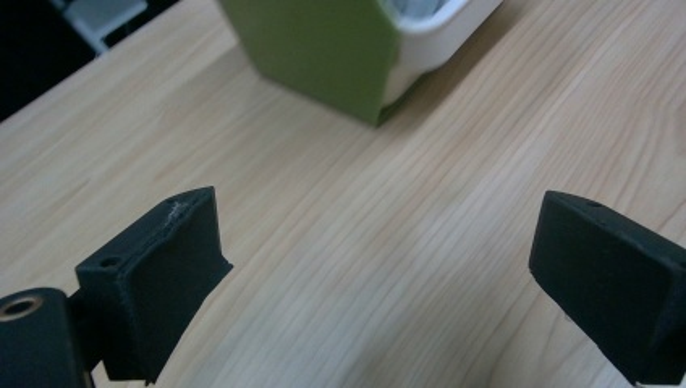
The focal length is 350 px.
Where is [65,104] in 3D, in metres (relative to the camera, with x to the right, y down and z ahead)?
(-0.264, -0.086, 0.332)

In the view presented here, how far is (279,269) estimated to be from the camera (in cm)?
16.5

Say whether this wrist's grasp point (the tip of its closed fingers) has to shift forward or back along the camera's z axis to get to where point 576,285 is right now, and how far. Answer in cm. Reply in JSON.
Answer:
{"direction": "back", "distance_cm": 3.4}

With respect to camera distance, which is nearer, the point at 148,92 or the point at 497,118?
the point at 497,118

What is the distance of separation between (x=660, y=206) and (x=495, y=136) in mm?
69

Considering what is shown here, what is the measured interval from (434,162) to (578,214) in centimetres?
9.7

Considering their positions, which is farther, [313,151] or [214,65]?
[214,65]

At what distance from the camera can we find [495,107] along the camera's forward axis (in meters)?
0.182

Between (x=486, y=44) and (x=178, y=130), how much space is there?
0.214m

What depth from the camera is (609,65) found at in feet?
0.579

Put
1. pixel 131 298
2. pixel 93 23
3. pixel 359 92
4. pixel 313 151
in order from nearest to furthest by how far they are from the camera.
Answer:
pixel 131 298 < pixel 359 92 < pixel 313 151 < pixel 93 23

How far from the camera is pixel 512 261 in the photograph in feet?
0.448

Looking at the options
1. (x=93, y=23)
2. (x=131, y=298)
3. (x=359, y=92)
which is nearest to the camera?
(x=131, y=298)

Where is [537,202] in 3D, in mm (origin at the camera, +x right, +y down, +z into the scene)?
(82, 4, 147)

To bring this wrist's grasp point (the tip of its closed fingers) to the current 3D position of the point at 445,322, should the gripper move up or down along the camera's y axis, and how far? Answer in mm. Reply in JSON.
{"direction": "down", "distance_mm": 40}

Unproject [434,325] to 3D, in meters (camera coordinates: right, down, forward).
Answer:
(0.034, 0.049, 0.131)

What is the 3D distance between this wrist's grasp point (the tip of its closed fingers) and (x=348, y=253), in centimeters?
5.0

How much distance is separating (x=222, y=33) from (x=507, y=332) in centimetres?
32.6

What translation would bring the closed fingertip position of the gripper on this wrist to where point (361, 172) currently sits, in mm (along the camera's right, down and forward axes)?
(0, -19, 69)

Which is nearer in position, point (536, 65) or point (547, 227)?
point (547, 227)

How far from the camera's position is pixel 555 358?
0.377 feet

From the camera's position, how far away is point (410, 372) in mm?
125

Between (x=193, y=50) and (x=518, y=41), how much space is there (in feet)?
0.878

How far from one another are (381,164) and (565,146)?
0.278 feet

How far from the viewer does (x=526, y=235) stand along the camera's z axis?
0.140 metres

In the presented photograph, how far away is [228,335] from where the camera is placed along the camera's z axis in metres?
0.153

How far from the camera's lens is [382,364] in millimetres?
129
